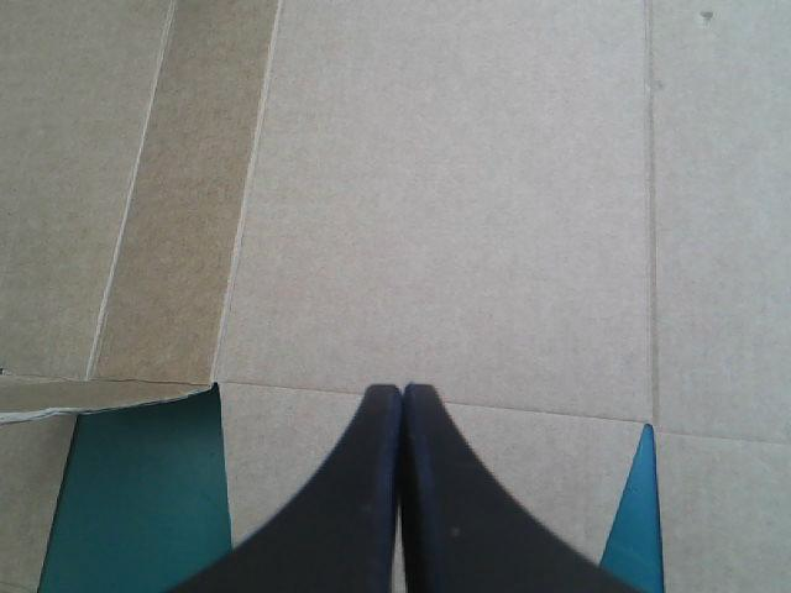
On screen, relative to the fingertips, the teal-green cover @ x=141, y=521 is lower.
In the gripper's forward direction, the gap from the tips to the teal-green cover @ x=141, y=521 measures 4.9 inches.
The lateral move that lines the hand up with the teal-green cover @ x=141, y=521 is 4.7 inches left.
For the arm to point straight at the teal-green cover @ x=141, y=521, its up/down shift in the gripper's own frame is 5.5 inches down.
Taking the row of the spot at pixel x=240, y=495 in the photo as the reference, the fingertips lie above it.
